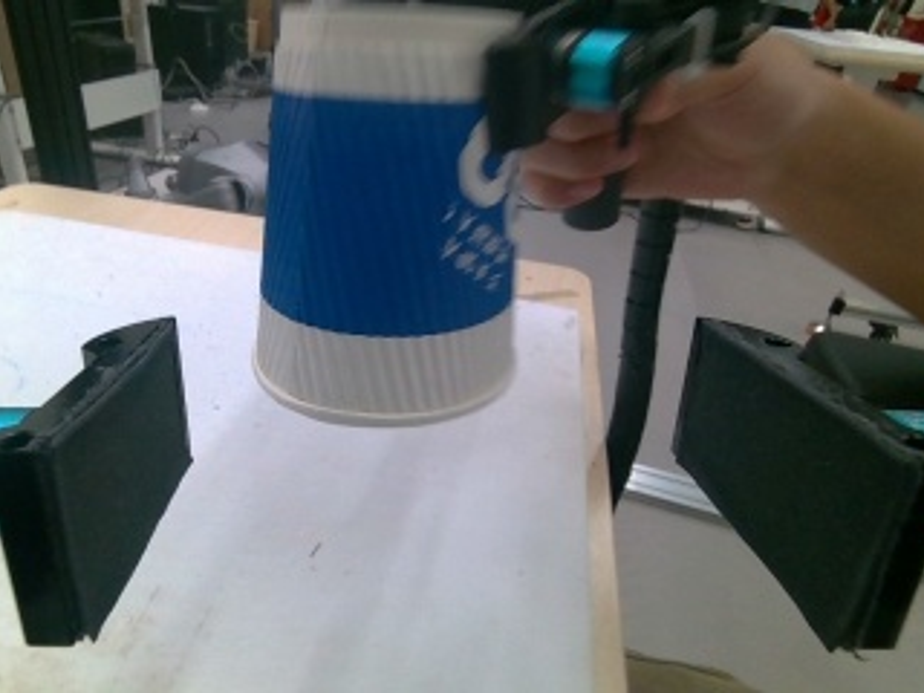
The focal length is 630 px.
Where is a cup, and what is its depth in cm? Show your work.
Position in the image: (391, 252)
Edges: (268, 214), (510, 216)
Span in the image = sqrt((510 - 268)^2 + (216 - 214)^2) = 242 px
Physical span: about 5.8 cm
Depth = focal length * physical span / span in the image = 630 * 5.8 / 242 = 15.1 cm
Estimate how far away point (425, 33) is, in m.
0.125
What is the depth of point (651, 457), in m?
1.309
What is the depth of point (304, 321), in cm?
14.9
